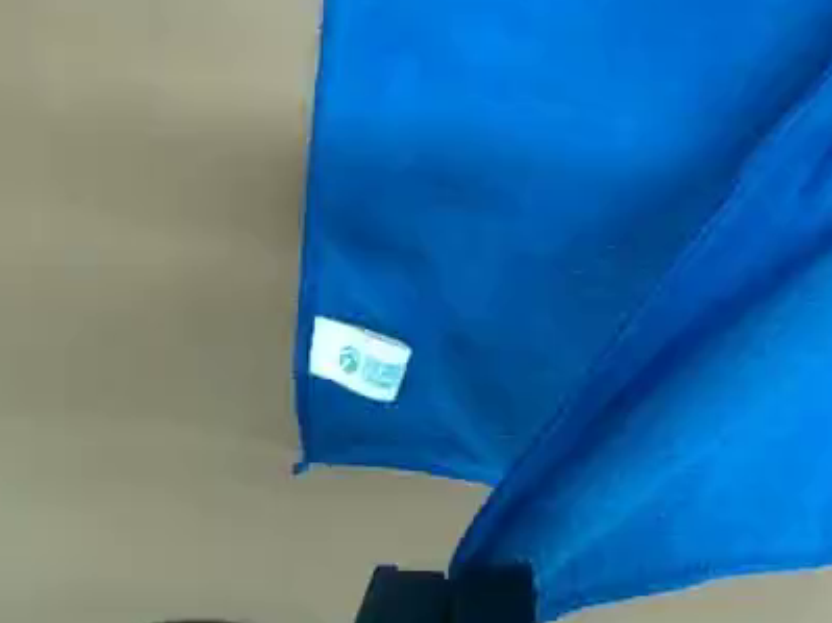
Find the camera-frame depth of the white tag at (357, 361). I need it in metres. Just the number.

0.282

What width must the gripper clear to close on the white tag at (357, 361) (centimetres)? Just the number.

2.2

